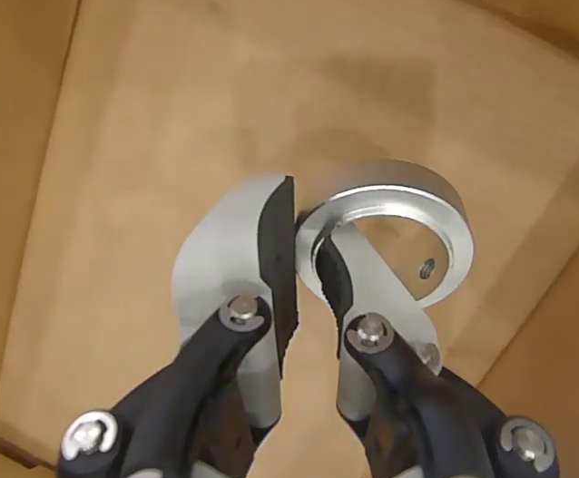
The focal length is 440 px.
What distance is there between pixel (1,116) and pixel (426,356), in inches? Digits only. 6.5
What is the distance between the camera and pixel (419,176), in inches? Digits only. 4.4
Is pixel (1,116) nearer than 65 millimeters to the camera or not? no
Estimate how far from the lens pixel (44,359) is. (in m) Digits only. 0.217
